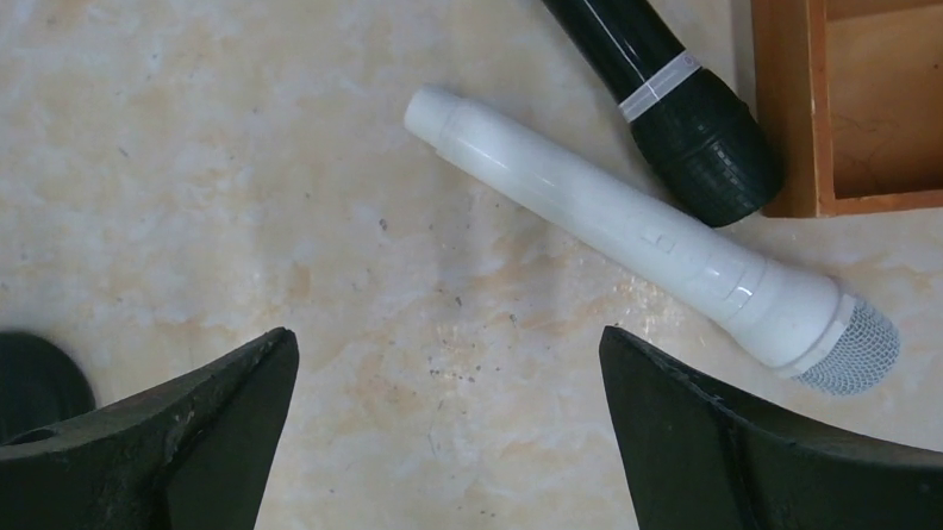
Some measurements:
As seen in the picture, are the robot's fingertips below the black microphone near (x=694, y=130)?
yes
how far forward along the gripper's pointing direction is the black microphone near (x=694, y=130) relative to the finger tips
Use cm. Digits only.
9.4
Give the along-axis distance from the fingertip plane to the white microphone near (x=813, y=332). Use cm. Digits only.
2.9
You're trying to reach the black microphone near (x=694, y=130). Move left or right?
right
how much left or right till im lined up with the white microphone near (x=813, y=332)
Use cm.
14.4 to the right
